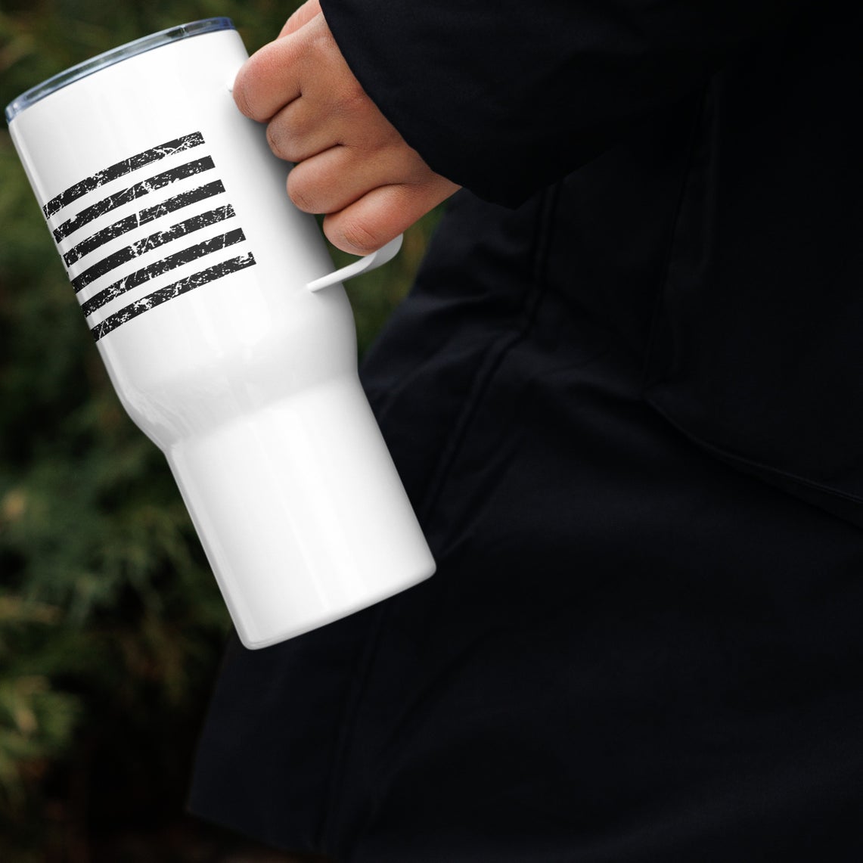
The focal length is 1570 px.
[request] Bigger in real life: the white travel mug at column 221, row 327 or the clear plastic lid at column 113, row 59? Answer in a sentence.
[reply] Physically, out of the clear plastic lid at column 113, row 59 and the white travel mug at column 221, row 327, the larger is the white travel mug.
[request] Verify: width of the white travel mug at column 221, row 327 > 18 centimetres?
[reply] No.
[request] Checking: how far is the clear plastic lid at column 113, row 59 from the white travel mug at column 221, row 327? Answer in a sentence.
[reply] The real-world distance between the clear plastic lid at column 113, row 59 and the white travel mug at column 221, row 327 is approximately 9.6 centimetres.
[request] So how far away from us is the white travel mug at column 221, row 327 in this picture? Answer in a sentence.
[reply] The white travel mug at column 221, row 327 is at a depth of 52.4 centimetres.
